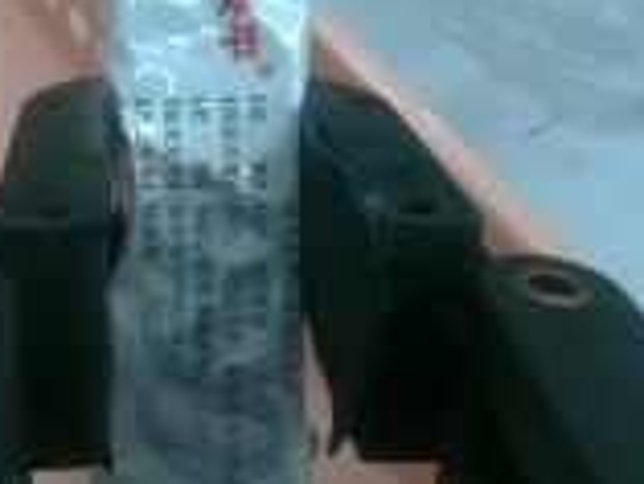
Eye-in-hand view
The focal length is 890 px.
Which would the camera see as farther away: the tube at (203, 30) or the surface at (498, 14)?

The surface at (498, 14)

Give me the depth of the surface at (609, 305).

Approx. 8.1 centimetres

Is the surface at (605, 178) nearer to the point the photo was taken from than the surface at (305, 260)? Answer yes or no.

No

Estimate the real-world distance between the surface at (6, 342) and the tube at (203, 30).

Approx. 3.7 centimetres

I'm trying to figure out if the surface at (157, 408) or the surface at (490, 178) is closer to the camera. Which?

The surface at (157, 408)

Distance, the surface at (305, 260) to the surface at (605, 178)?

Approx. 19.3 centimetres

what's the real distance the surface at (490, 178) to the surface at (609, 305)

Approx. 6.4 centimetres

